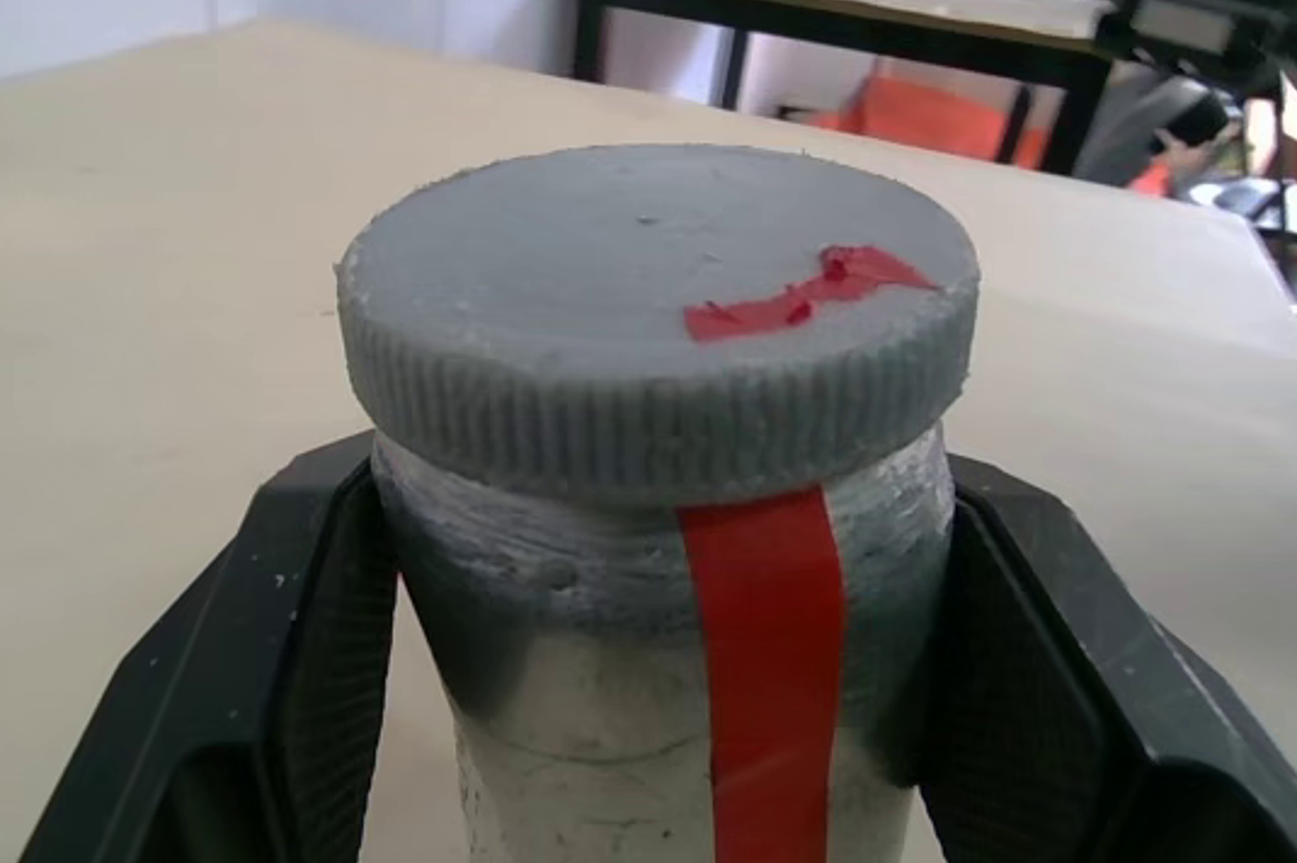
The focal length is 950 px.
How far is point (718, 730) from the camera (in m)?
0.068
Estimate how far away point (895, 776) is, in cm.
7.8
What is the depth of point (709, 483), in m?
0.060
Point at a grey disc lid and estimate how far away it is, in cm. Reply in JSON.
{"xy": [522, 347], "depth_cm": 6.1}
